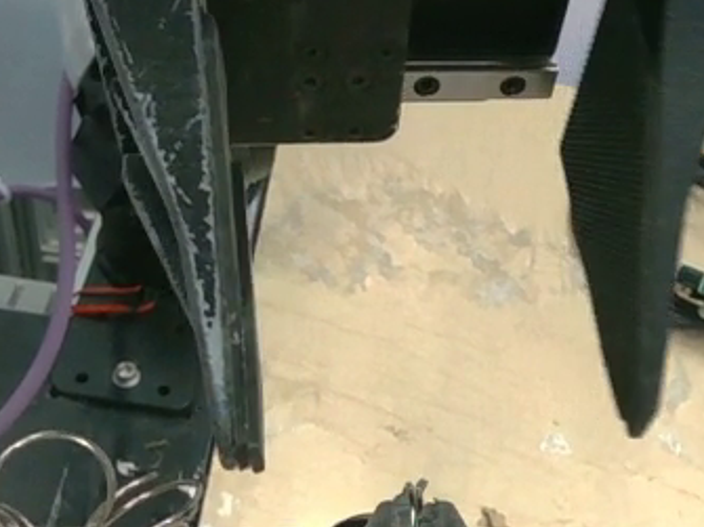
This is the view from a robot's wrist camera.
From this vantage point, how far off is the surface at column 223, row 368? approximately 156 mm
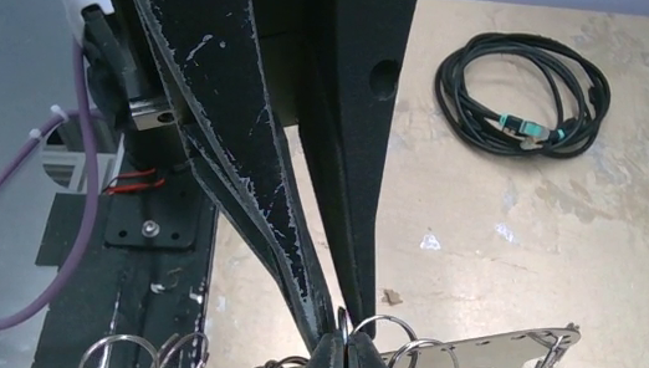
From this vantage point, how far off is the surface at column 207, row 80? approximately 115 mm
